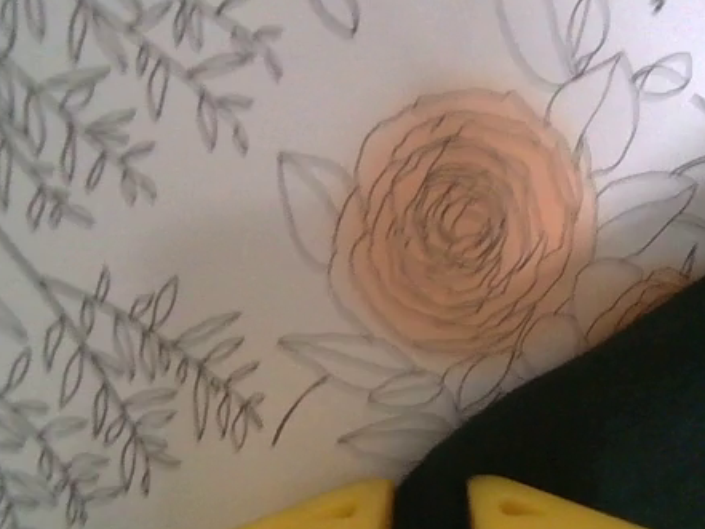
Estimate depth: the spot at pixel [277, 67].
It's roughly 8.1 cm from the lens.

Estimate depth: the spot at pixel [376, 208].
It's roughly 8.6 cm from the lens.

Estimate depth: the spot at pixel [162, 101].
It's roughly 7.8 cm from the lens.

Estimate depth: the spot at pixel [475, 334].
It's roughly 9.3 cm from the lens.

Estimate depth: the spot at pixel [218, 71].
It's roughly 7.9 cm from the lens.

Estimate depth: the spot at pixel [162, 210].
It's roughly 8.0 cm from the lens.

